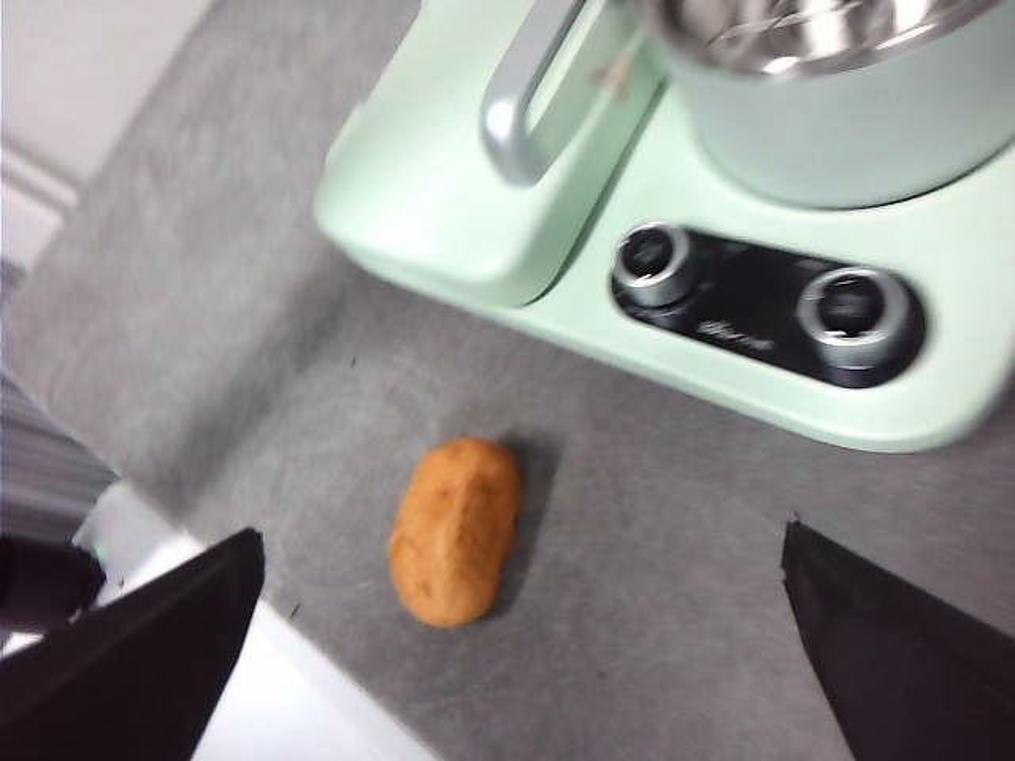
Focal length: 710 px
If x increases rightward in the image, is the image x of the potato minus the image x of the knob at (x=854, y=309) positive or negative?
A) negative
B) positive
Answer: A
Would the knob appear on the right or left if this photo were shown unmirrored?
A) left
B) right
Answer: B
